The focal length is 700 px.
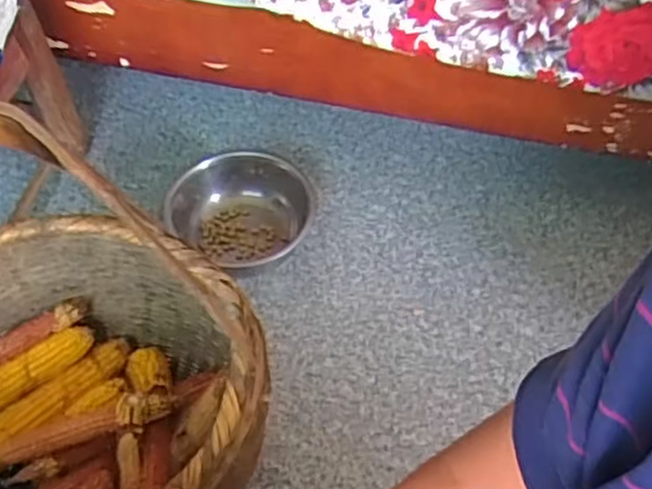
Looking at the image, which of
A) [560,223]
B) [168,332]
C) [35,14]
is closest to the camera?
[168,332]

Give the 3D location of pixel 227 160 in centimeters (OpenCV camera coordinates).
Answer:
(-15.8, -13.5, 112.9)

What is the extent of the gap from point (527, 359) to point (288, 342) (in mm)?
342

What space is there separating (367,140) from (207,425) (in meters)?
0.636

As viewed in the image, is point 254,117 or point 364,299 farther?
point 254,117

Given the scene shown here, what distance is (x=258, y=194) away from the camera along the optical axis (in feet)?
3.817

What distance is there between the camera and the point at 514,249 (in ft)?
3.635

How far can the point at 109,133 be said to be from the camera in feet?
4.162

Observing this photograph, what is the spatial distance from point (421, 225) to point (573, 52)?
0.356m

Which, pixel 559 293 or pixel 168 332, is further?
pixel 559 293

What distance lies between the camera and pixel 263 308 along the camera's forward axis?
104.8 centimetres

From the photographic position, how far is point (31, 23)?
1.024m

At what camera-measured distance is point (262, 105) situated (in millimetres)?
1309

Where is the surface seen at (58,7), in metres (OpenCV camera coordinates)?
(-0.407, -0.361, 1.063)

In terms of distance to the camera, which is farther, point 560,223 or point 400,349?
point 560,223

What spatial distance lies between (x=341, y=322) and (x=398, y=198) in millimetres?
258

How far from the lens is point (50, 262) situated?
2.732ft

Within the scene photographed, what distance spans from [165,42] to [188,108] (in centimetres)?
26.4

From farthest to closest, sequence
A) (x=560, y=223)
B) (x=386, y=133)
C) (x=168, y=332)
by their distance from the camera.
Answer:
(x=386, y=133), (x=560, y=223), (x=168, y=332)

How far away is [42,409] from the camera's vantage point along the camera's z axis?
2.741 feet

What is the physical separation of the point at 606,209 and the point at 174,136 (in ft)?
2.478

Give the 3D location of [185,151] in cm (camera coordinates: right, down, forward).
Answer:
(-25.1, -16.7, 125.2)

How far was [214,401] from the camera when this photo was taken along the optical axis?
2.622 ft
